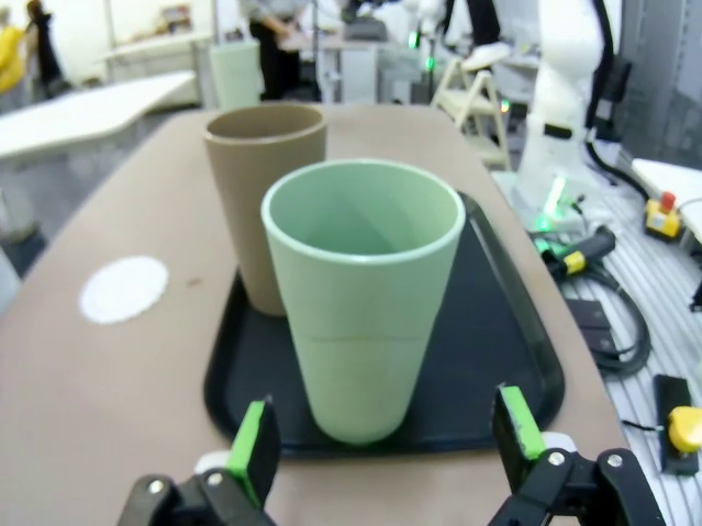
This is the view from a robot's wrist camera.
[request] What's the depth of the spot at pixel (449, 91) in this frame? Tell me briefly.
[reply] 1.813 meters from the camera.
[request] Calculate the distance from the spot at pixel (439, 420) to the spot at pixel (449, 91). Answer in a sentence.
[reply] My estimate is 1.875 meters.
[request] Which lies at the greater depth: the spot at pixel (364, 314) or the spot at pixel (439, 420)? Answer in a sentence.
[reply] The spot at pixel (439, 420) is the more distant one.
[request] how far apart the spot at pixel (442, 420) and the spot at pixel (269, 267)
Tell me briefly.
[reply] Approximately 0.165 meters.
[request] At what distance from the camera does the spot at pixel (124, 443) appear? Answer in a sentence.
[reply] The spot at pixel (124, 443) sits about 0.232 meters away.
